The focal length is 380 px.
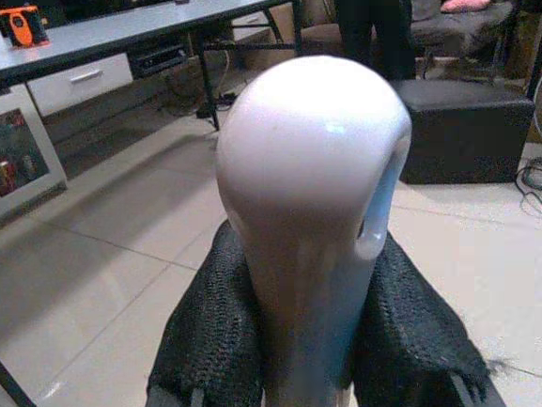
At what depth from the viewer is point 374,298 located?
68 millimetres

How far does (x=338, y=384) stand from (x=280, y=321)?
2.5 cm

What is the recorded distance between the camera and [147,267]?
1.08 meters

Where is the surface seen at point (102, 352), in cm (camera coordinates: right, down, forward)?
(-38.2, 33.8, 86.4)

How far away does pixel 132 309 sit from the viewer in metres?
0.96

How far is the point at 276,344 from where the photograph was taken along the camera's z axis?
0.07 m

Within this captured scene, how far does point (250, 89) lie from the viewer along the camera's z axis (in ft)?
0.22

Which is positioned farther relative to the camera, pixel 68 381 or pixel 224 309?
pixel 68 381

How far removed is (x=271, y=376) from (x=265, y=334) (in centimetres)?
1.2

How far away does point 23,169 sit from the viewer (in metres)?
1.39

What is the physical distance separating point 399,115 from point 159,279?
1049mm

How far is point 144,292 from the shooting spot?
1.00 metres

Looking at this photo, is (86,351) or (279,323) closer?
(279,323)

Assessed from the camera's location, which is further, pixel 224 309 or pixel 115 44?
pixel 115 44

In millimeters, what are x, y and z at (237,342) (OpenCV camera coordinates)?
(-5, 21, 57)

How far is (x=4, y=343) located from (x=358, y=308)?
43.80 inches

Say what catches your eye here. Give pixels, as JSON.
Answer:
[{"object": "grey table", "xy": [122, 29]}]

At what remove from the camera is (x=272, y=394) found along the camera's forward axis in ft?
0.25
